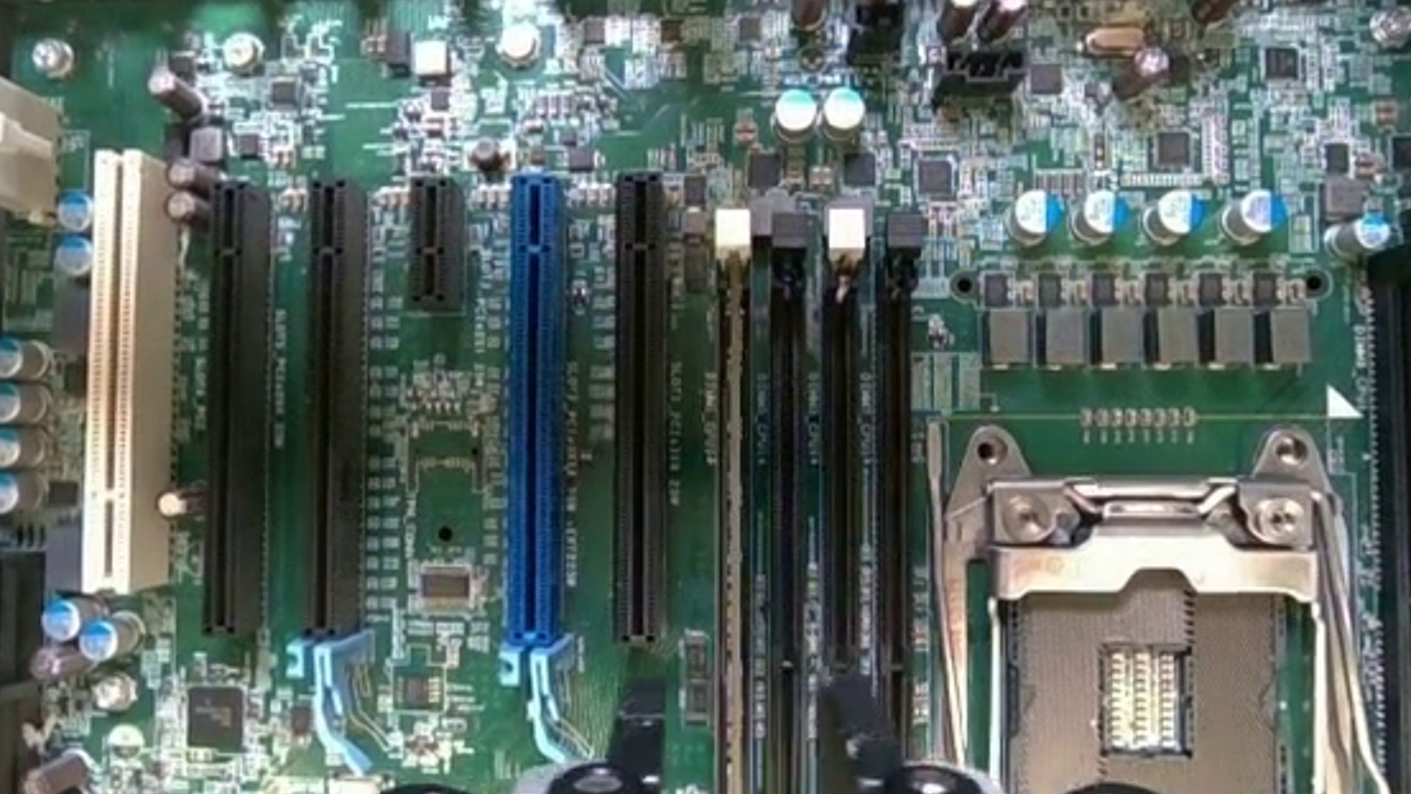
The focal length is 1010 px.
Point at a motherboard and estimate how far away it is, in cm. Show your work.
Location: (702, 345)
Opposite edges: (41, 473), (1372, 434)
Apparent size = √((1372 - 41)² + (473 - 434)²) = 1332 px
Real size ≈ 26.4 cm
Depth = focal length × real size / apparent size = 1010 × 26.4 / 1332 = 20.0 cm
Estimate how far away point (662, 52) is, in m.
0.20
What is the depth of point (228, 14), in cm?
20.9
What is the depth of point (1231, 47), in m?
0.20
